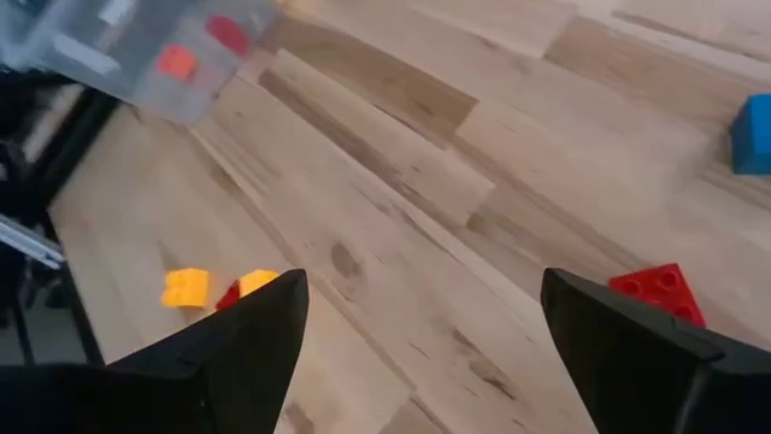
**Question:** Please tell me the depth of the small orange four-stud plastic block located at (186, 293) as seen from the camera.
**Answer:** It's 33.6 cm away.

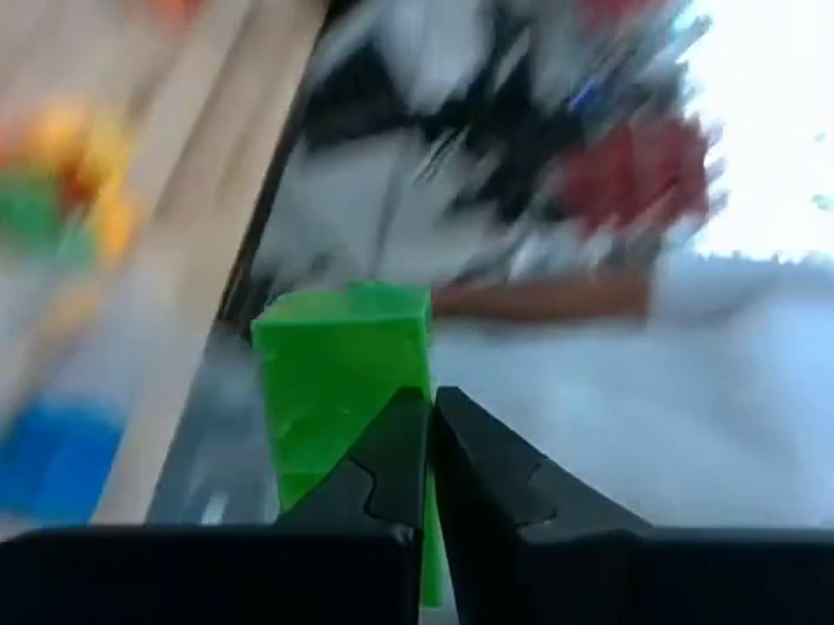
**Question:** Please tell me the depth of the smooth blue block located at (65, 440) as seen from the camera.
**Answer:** It's 35.7 cm away.

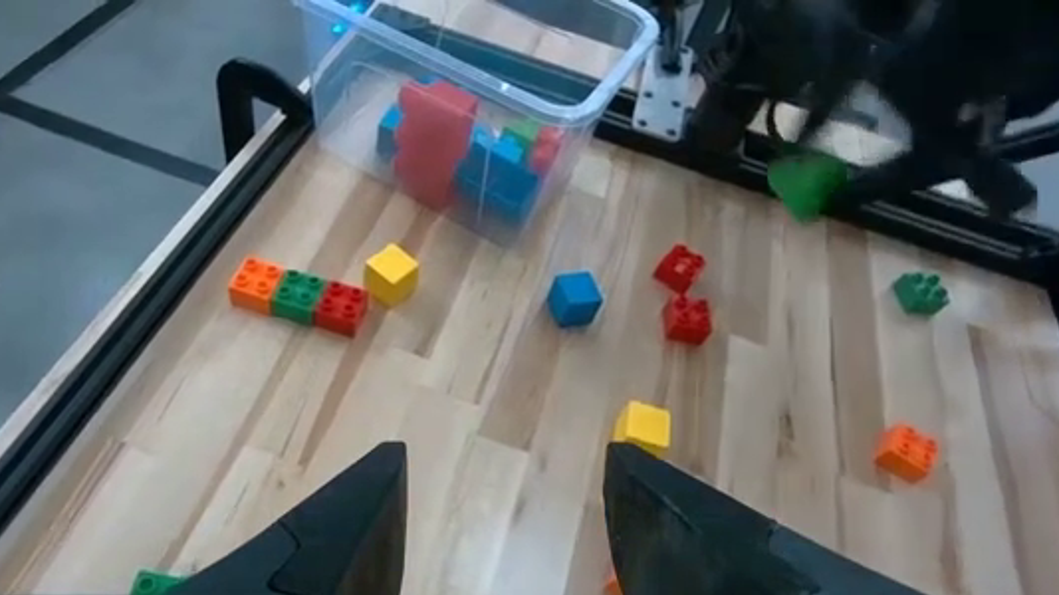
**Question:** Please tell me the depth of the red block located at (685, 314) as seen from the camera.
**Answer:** It's 51.6 cm away.

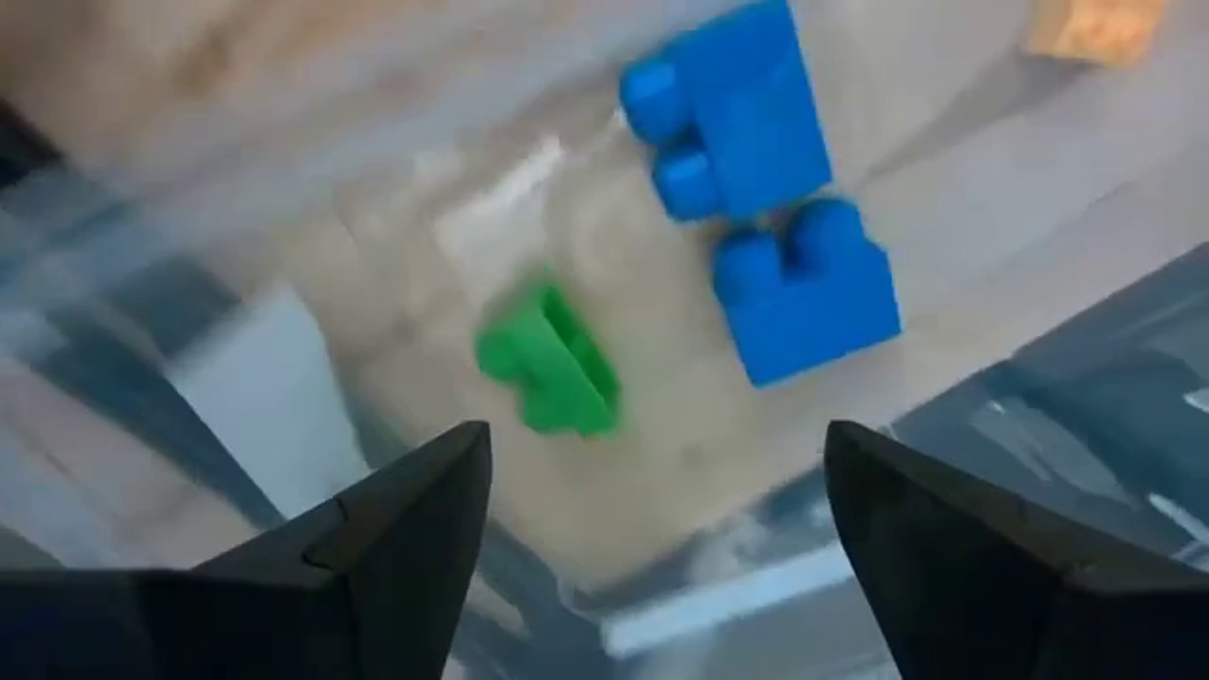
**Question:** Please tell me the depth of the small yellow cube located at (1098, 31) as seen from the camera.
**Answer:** It's 20.8 cm away.

